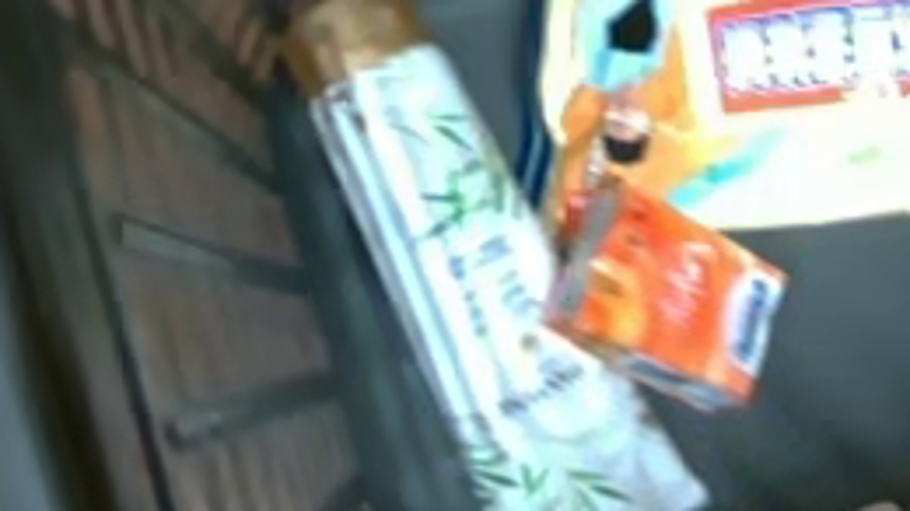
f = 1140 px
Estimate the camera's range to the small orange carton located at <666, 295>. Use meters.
0.375m.
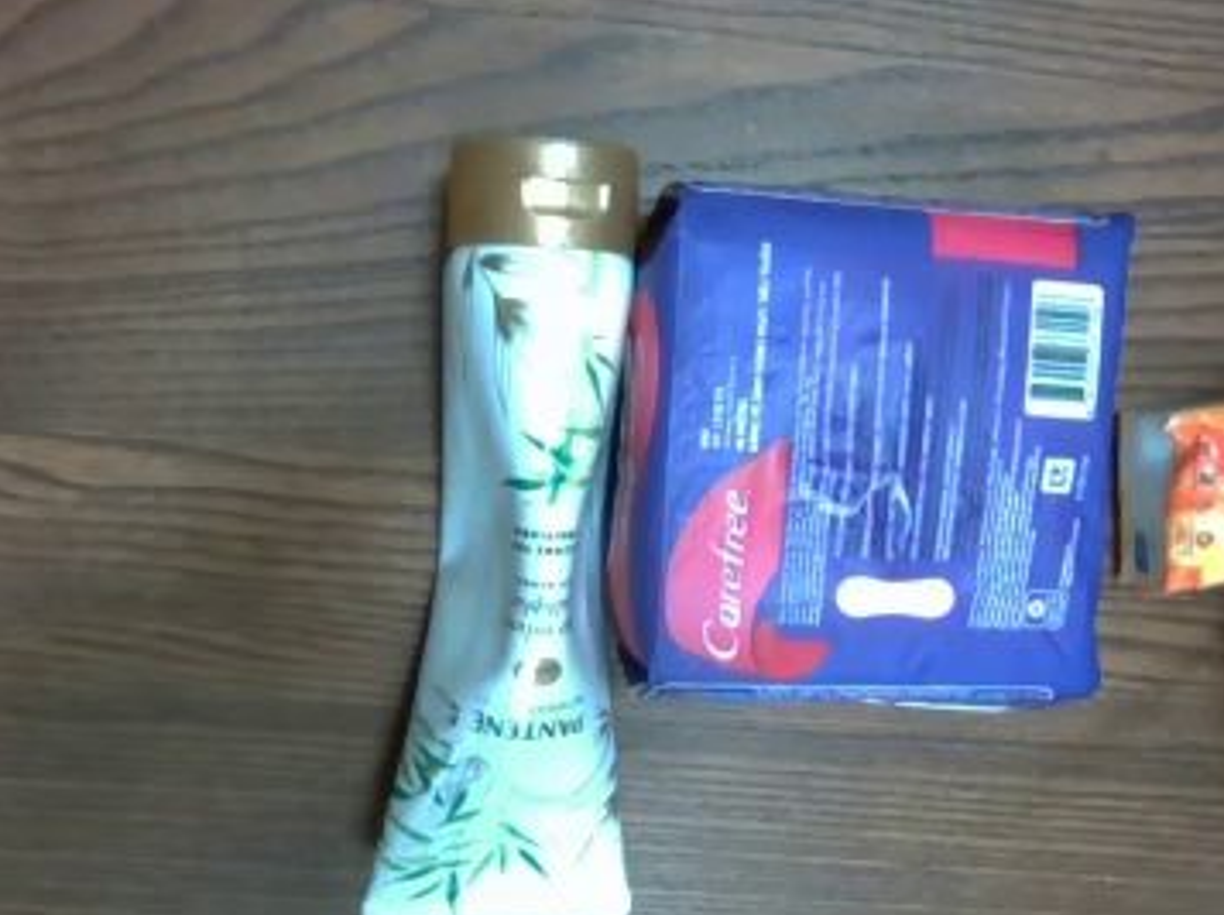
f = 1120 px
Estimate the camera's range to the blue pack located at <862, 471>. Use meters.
0.268m.
